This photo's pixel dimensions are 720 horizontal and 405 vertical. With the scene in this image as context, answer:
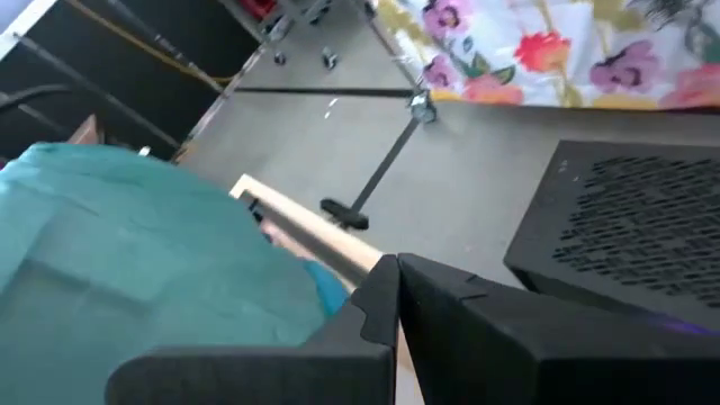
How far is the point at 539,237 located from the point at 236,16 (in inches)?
161.99

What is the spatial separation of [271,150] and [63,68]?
2345mm

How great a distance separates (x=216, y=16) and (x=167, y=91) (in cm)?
98.1

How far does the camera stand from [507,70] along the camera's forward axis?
1.119 metres

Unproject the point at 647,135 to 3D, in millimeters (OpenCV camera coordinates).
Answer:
(833, -202, 1051)

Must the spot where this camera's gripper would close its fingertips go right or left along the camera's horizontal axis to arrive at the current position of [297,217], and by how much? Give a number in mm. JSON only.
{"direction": "left", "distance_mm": 101}

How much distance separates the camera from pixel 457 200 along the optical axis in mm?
1398

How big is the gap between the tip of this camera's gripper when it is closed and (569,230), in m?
0.510

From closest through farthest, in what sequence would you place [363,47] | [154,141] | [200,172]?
[363,47], [200,172], [154,141]

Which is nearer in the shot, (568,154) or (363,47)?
(568,154)

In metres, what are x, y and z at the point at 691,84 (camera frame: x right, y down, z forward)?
(0.747, -0.271, 0.818)

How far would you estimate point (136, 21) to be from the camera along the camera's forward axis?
11.710 feet

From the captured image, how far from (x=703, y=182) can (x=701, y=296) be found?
5.95 inches

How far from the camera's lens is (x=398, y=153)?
1.766 metres

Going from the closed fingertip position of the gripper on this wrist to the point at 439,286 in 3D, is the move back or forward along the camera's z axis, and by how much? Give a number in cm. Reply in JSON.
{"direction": "back", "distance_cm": 3.3}

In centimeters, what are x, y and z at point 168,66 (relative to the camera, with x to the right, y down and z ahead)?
(-203.8, -145.4, 381.3)

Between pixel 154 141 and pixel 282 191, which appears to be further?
pixel 154 141

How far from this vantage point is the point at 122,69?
359.8cm

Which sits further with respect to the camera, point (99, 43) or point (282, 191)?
point (99, 43)

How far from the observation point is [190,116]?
4058 millimetres

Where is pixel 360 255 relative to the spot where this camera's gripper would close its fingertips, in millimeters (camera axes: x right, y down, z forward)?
(-12, 37, 289)

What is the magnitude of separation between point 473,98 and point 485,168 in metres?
0.265

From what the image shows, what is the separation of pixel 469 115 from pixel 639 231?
3.950 feet

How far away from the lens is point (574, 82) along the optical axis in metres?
1.008

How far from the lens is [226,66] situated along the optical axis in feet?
13.591

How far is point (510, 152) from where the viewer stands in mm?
1353

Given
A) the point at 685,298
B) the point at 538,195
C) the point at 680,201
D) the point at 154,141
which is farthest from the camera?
the point at 154,141
